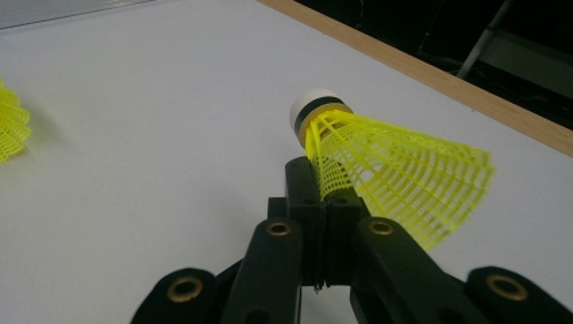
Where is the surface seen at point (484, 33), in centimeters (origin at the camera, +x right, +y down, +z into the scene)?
(88.8, -57.7, 130.3)

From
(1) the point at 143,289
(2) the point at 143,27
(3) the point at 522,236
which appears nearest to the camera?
(1) the point at 143,289

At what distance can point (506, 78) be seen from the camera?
1.434m

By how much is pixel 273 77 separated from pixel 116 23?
197 millimetres

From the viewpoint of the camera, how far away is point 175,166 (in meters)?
0.204

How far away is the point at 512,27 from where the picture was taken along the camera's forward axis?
125.4cm

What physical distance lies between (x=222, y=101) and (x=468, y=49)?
1.644 metres

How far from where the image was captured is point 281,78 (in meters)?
0.295

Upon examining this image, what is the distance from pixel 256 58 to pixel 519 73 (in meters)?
1.503

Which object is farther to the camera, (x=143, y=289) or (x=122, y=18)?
(x=122, y=18)

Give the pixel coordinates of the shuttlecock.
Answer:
(397, 168)

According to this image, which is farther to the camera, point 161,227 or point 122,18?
point 122,18

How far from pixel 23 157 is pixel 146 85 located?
0.106 meters

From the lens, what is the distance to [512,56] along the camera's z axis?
4.269 ft

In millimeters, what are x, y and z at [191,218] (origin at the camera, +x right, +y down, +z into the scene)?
(-58, 34, 179)

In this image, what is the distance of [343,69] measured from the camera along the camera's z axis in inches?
12.70

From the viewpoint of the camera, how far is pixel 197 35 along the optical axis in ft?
1.101

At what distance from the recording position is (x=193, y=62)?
0.971 ft
